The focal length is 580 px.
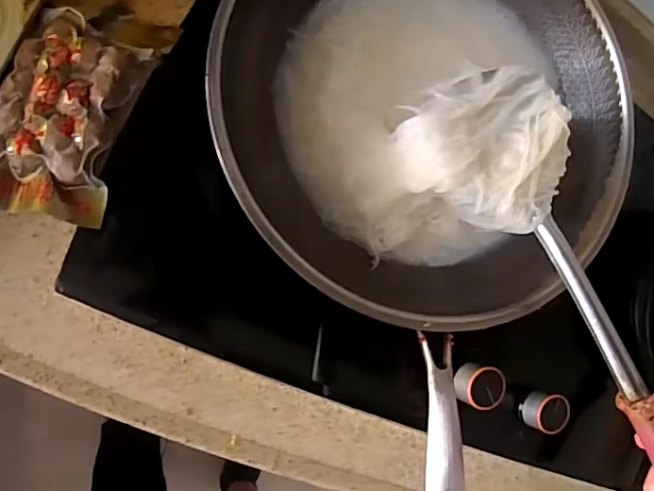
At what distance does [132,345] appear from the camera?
46.1 centimetres

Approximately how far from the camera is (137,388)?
0.461 m

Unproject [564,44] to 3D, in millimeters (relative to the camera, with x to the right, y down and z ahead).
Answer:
(196, -181, 452)

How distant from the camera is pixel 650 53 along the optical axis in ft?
1.940

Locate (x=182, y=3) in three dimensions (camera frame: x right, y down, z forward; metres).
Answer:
(-0.135, -0.217, 0.476)

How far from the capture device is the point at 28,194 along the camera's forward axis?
428mm

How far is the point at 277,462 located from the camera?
486mm

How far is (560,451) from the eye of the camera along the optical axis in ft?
2.337

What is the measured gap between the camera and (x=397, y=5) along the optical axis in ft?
1.450

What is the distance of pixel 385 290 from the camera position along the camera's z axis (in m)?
0.458

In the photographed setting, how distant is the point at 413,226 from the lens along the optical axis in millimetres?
429

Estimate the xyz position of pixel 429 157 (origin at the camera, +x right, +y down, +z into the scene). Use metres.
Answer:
(0.065, -0.057, 0.369)
